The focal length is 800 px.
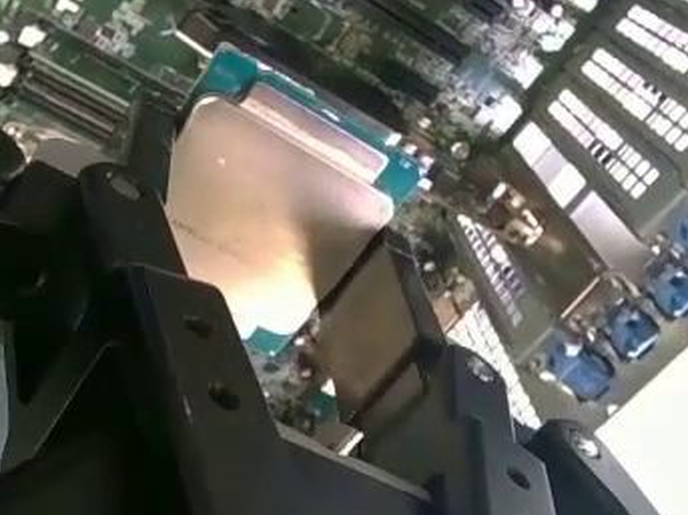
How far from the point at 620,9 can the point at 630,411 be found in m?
0.17

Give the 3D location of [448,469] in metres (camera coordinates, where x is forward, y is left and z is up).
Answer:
(0.097, -0.012, -0.025)

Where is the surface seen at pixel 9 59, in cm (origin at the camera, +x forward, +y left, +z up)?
(30.8, 13.7, 8.2)

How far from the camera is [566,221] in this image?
0.31 meters

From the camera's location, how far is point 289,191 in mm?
143

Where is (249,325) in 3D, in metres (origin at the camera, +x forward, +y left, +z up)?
(0.153, 0.018, -0.013)

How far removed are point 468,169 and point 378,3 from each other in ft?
0.30

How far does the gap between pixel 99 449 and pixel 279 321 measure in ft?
0.26

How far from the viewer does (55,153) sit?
11.7cm

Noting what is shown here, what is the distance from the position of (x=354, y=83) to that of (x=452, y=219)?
0.263ft

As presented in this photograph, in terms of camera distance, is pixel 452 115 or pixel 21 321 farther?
pixel 452 115

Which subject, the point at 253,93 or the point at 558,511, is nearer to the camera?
the point at 558,511

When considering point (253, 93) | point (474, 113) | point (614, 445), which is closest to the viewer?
point (253, 93)

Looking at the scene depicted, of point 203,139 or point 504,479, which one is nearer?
point 504,479

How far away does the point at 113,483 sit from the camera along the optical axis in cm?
7.3

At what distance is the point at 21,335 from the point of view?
0.10 meters

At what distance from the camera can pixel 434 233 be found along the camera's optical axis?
0.39 metres

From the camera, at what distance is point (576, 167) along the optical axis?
0.32 meters

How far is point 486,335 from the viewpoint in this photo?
35.1 cm

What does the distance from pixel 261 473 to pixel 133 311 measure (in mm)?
24

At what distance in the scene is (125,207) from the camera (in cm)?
10.6

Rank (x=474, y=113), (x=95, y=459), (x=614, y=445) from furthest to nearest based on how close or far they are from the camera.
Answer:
1. (x=474, y=113)
2. (x=614, y=445)
3. (x=95, y=459)

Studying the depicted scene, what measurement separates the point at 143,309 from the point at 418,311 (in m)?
0.06
